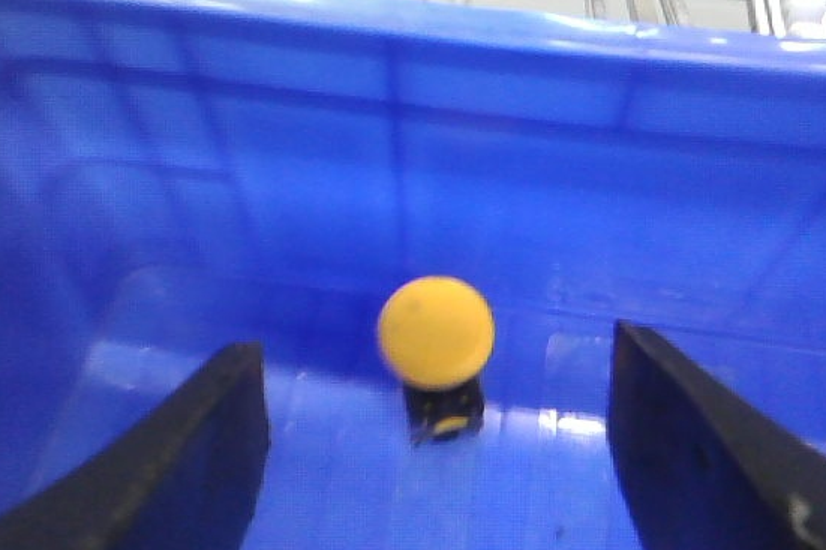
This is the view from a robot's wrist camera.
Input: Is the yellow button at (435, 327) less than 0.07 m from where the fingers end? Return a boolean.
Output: False
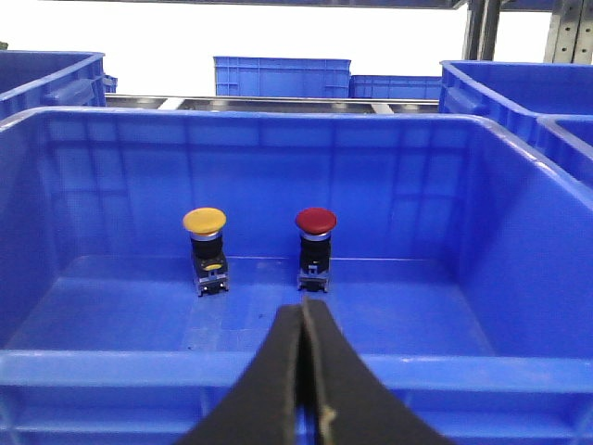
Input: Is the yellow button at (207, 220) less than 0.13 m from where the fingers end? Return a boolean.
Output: False
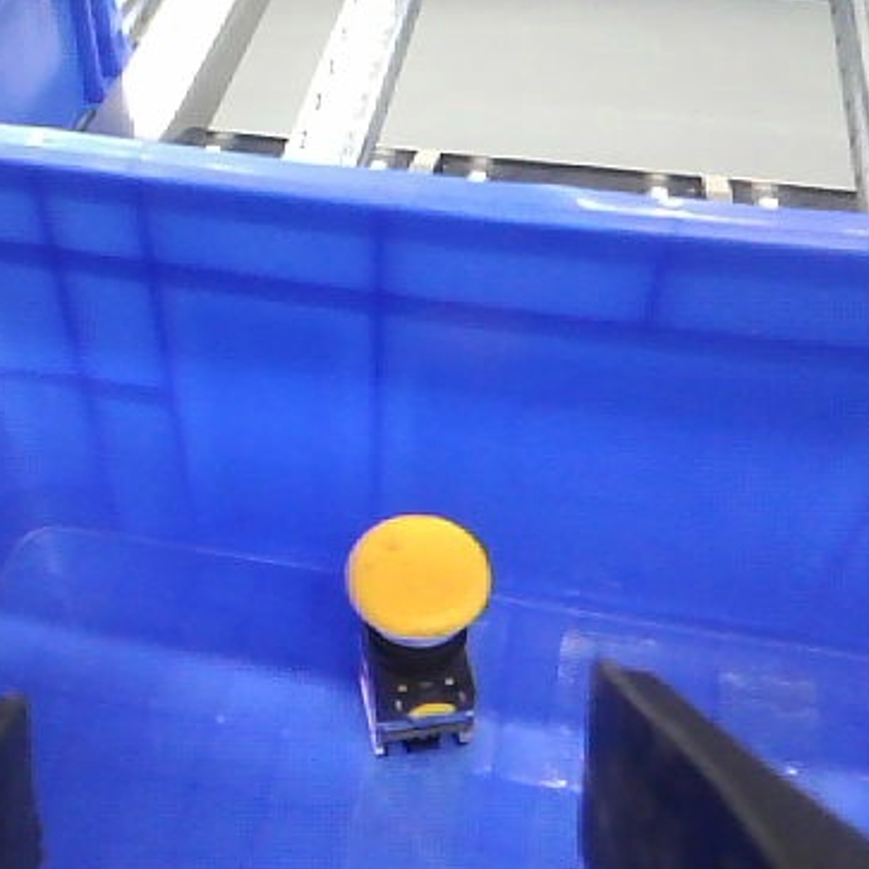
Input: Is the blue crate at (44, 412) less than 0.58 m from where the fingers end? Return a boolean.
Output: True
